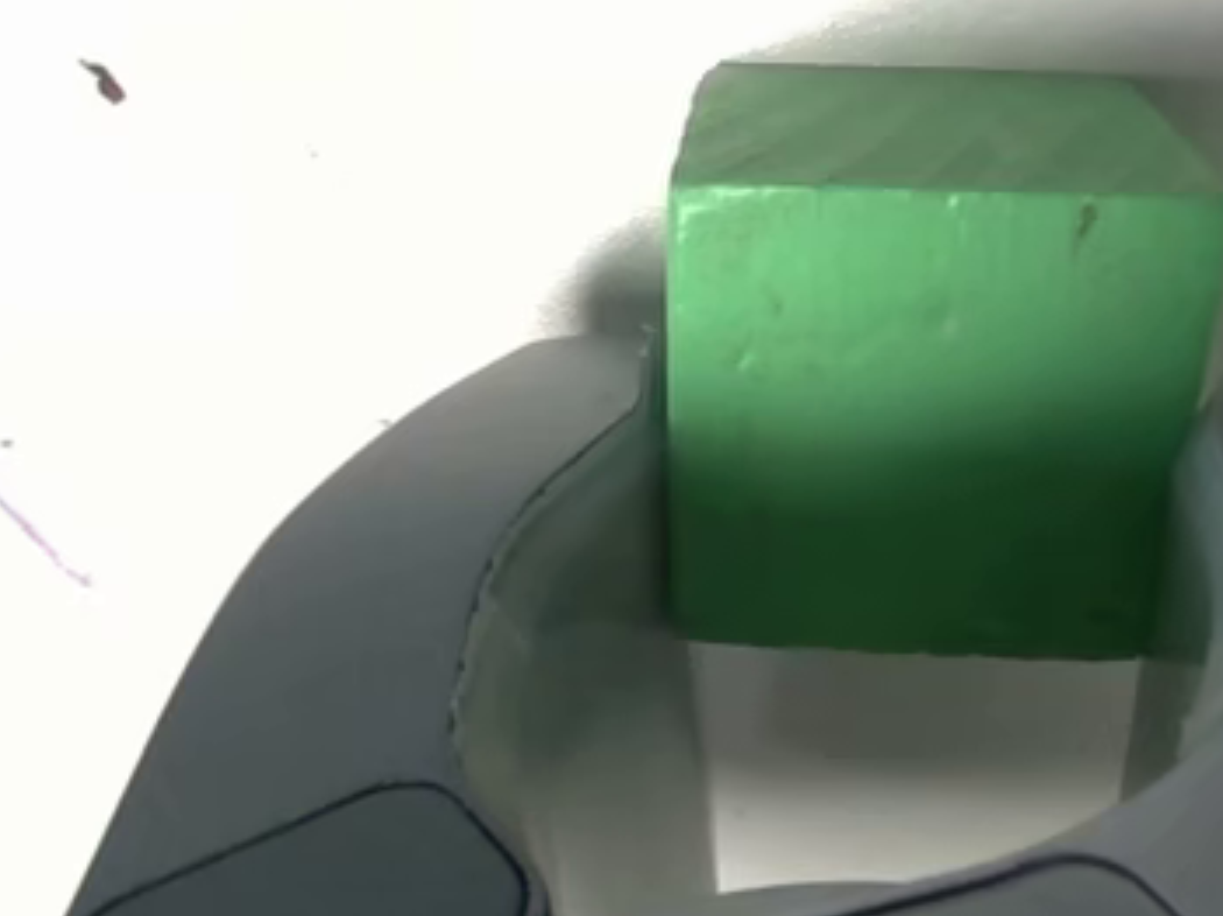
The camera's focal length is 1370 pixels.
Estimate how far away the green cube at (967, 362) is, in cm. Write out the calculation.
True size ≈ 3.8 cm
Opposite edges: (664, 351), (1198, 371)
Size in pixels = √((1198 − 664)² + (371 − 351)²) = 534 px
Distance from the camera = focal length × true size / size in pixels = 1370 × 3.8 / 534 = 9.7 cm
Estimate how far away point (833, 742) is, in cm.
16.8
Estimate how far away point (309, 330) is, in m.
0.148
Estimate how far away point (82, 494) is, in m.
0.162
